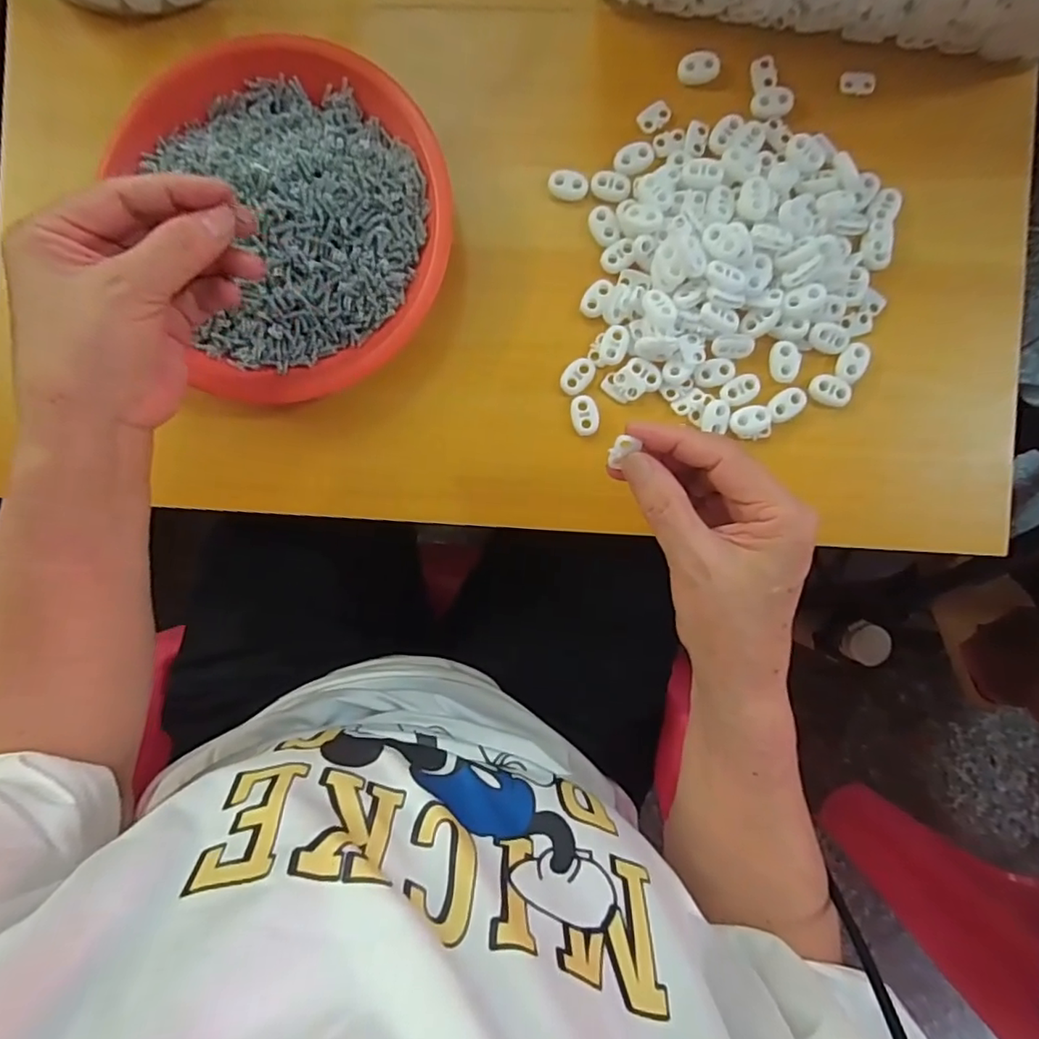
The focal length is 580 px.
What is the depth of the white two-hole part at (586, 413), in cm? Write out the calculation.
Edges: (584, 394), (584, 436)
Physical size ≈ 2.4 cm
Size in the image = 436 − 394 = 42 px
Depth = focal length × physical size ÷ size in the image = 580 × 2.4 ÷ 42 = 33.1 cm
